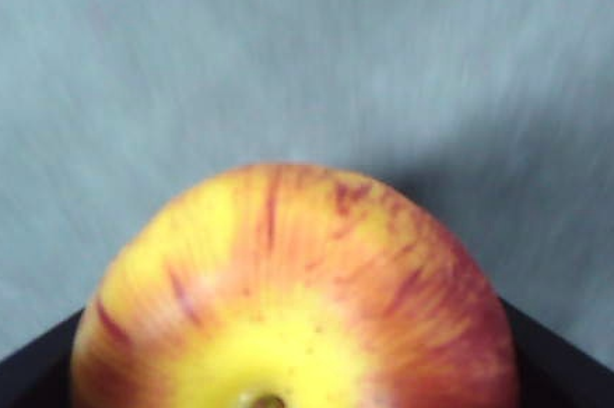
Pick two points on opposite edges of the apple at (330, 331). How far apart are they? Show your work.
Real size ≈ 6.3 cm
Opposite edges: (77, 331), (509, 331)
Apparent size = 509 - 77 = 432 px
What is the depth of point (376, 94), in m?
0.242
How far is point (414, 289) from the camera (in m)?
0.084
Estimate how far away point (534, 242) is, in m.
0.229
